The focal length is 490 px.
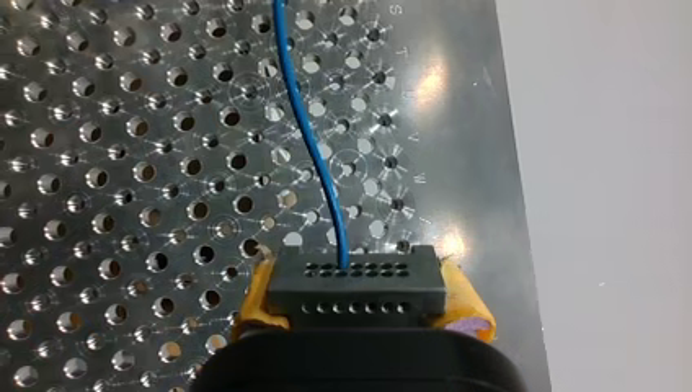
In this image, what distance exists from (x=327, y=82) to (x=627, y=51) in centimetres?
15.3

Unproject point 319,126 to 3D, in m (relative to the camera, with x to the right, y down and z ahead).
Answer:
(-0.013, -0.038, 0.226)

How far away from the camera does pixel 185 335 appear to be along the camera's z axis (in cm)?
21.8

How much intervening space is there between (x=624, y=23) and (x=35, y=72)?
0.915ft

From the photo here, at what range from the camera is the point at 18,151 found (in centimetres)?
21.2

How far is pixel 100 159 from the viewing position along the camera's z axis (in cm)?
21.5

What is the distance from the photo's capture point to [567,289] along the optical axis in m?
0.241

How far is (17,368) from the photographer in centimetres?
21.0

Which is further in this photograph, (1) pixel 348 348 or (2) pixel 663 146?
(2) pixel 663 146

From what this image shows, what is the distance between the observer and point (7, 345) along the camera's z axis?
0.209m

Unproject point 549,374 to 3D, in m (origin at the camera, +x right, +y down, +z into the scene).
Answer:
(0.096, 0.079, 0.236)

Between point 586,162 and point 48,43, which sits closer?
point 48,43

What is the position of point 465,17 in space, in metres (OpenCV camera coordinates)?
(0.056, -0.092, 0.236)

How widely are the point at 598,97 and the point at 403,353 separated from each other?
8.72 inches

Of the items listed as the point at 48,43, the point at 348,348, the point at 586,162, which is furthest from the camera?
the point at 586,162

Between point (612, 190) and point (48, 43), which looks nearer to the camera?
point (48, 43)

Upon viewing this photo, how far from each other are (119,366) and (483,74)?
212 millimetres

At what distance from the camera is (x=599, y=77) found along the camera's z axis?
0.246 meters

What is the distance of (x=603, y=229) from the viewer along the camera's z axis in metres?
0.244

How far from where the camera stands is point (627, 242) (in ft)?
0.806

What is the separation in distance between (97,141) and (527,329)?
21.5 centimetres

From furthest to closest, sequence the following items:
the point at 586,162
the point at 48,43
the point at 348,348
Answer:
1. the point at 586,162
2. the point at 48,43
3. the point at 348,348

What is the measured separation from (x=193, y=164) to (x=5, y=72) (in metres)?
0.087
